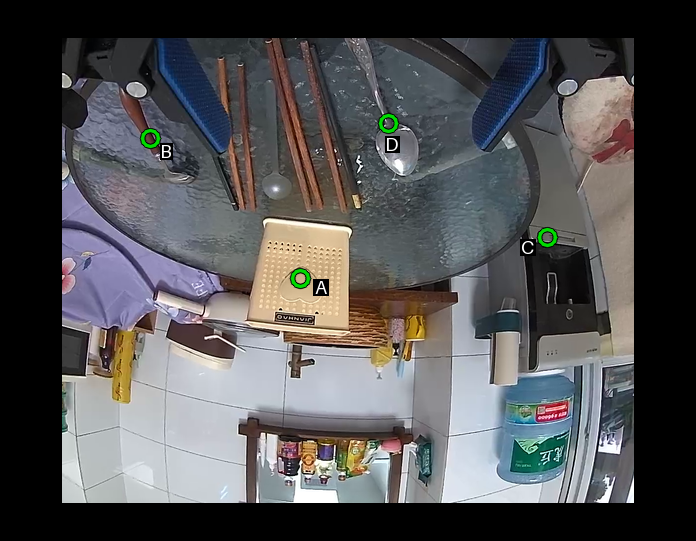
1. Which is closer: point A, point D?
Point D.
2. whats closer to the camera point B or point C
Point B.
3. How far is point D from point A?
24.6 cm.
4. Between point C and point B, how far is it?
105.1 cm.
